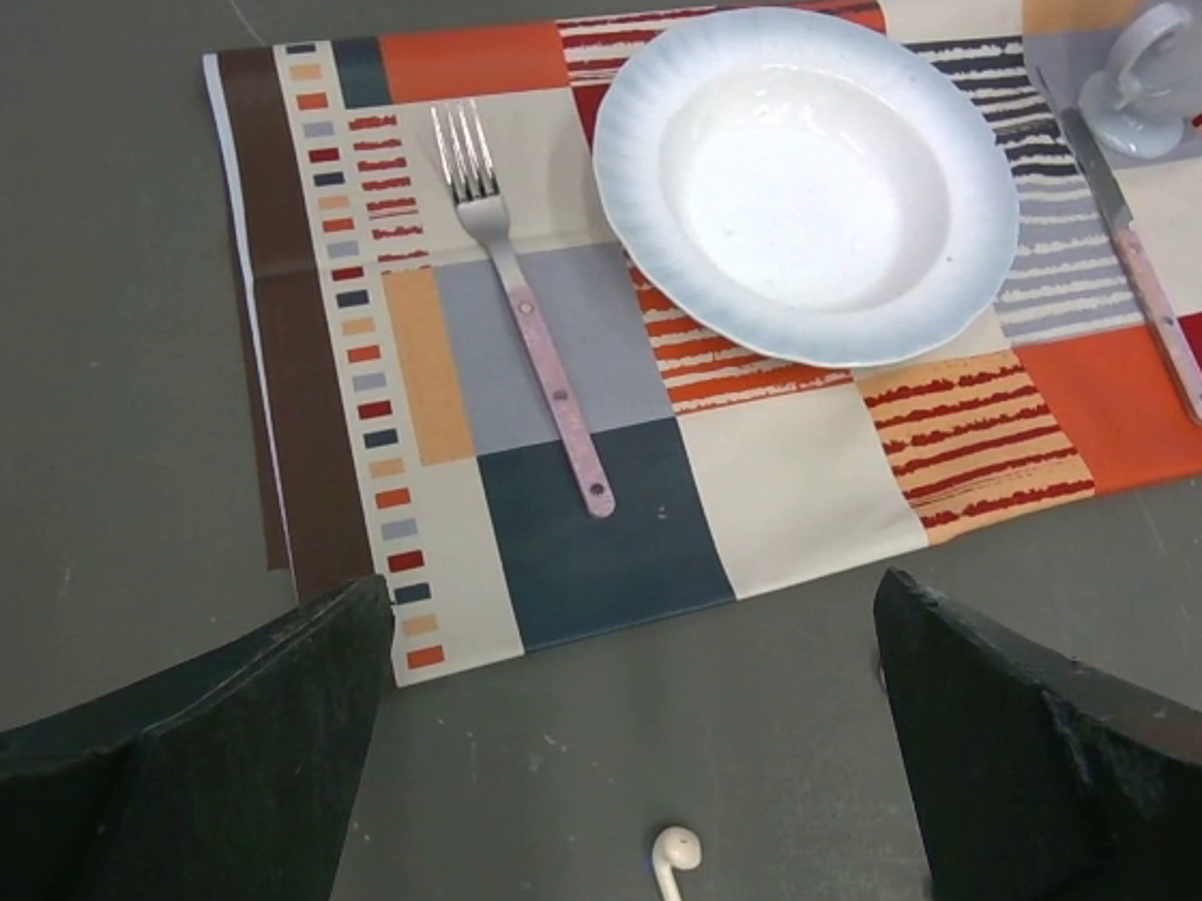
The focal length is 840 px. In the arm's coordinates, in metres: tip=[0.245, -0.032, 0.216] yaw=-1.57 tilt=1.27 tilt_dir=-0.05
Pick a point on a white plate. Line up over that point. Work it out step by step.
White plate: at (801, 181)
Where the gripper would land: (561, 728)
Offset right in the picture ~ 0.113 m
Offset up in the picture ~ 0.270 m
Picture right, in the arm's axes = (cos(yaw), sin(yaw)) = (cos(-1.57), sin(-1.57)) = (0.001, -1.000)
Picture up, in the arm's axes = (-sin(yaw), cos(yaw)) = (1.000, 0.001)
Move = offset right * picture right + offset up * picture up = 0.113 * (0.001, -1.000) + 0.270 * (1.000, 0.001) = (0.270, -0.113) m
Target = tip + move = (0.245, -0.032) + (0.270, -0.113) = (0.515, -0.145) m
Distance to move = sqrt(0.270**2 + (-0.113)**2) = 0.293 m
Already lined up (within 0.02 m)? 0.293 >= 0.02, so no
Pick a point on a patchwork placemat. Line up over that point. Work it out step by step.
Patchwork placemat: at (765, 475)
Where the gripper would land: (561, 728)
Offset right in the picture ~ 0.089 m
Offset up in the picture ~ 0.112 m
Picture right, in the arm's axes = (cos(yaw), sin(yaw)) = (cos(-1.57), sin(-1.57)) = (0.001, -1.000)
Picture up, in the arm's axes = (-sin(yaw), cos(yaw)) = (1.000, 0.001)
Move = offset right * picture right + offset up * picture up = 0.089 * (0.001, -1.000) + 0.112 * (1.000, 0.001) = (0.112, -0.089) m
Target = tip + move = (0.245, -0.032) + (0.112, -0.089) = (0.357, -0.121) m
Distance to move = sqrt(0.112**2 + (-0.089)**2) = 0.143 m
Already lined up (within 0.02 m)? 0.143 >= 0.02, so no
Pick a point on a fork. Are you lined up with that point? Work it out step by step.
Fork: at (468, 166)
Where the gripper would land: (561, 728)
Offset right in the picture ~ -0.055 m
Offset up in the picture ~ 0.266 m
Picture right, in the arm's axes = (cos(yaw), sin(yaw)) = (cos(-1.57), sin(-1.57)) = (0.001, -1.000)
Picture up, in the arm's axes = (-sin(yaw), cos(yaw)) = (1.000, 0.001)
Move = offset right * picture right + offset up * picture up = -0.055 * (0.001, -1.000) + 0.266 * (1.000, 0.001) = (0.266, 0.055) m
Target = tip + move = (0.245, -0.032) + (0.266, 0.055) = (0.511, 0.023) m
Distance to move = sqrt(0.266**2 + 0.055**2) = 0.272 m
Lined up (within 0.02 m)? 0.272 >= 0.02, so no
